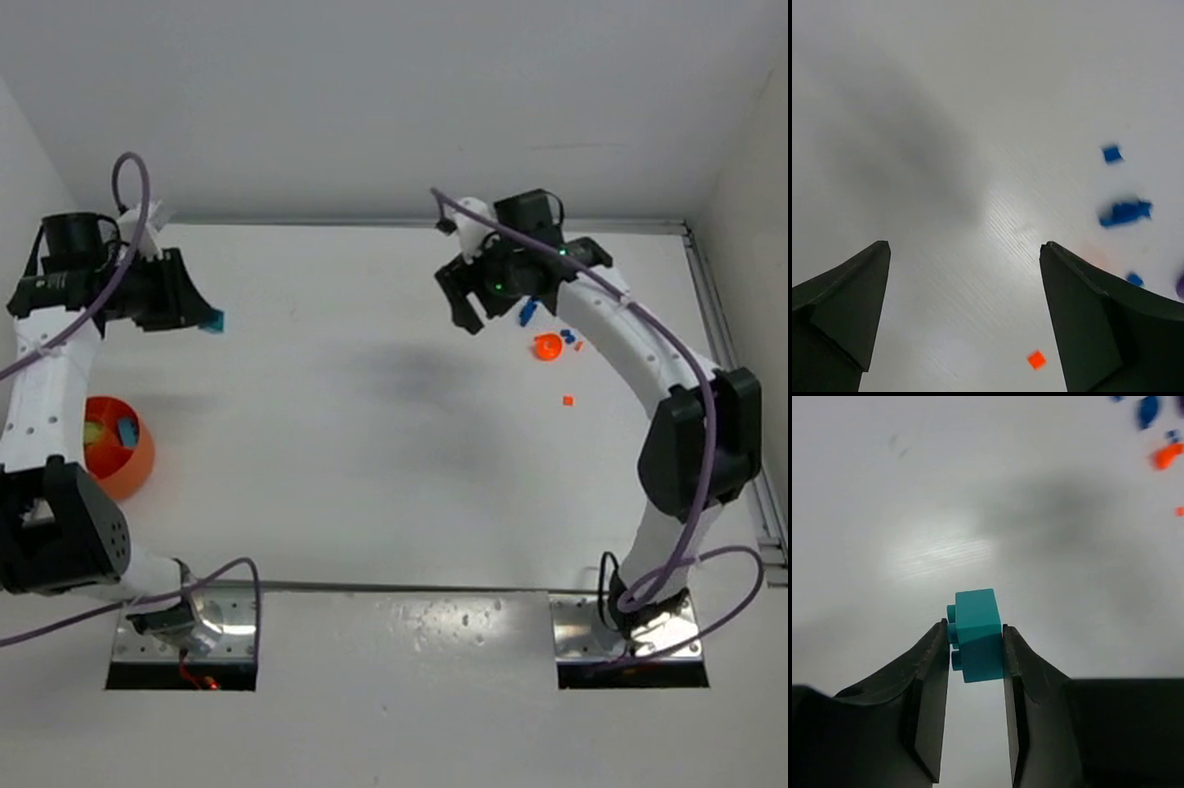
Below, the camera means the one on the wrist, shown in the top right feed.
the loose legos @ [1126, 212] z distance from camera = 33.7cm
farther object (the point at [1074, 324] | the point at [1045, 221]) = the point at [1045, 221]
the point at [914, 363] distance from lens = 33.3cm
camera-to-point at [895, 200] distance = 31.7cm
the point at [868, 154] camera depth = 31.0cm
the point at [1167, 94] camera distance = 34.4cm
